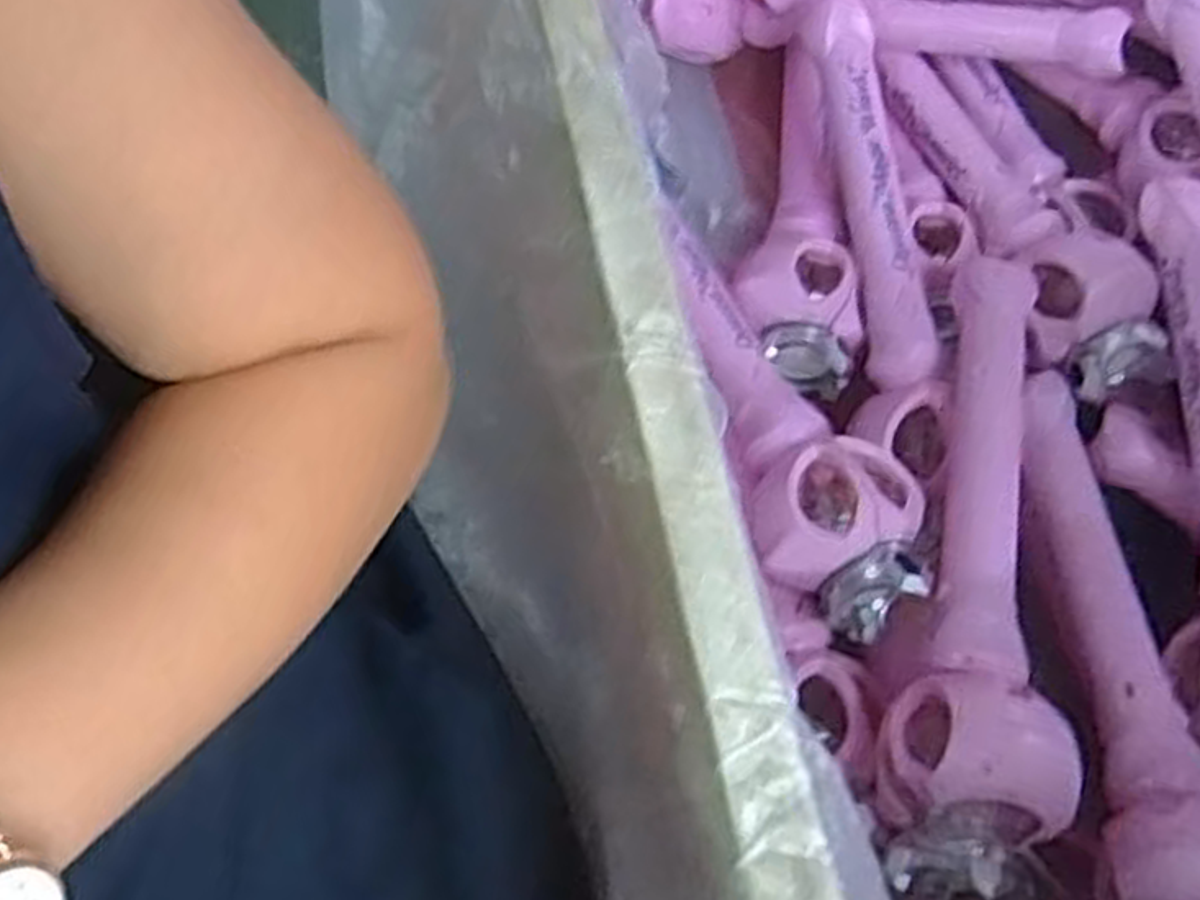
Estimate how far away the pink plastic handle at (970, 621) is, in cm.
63.8
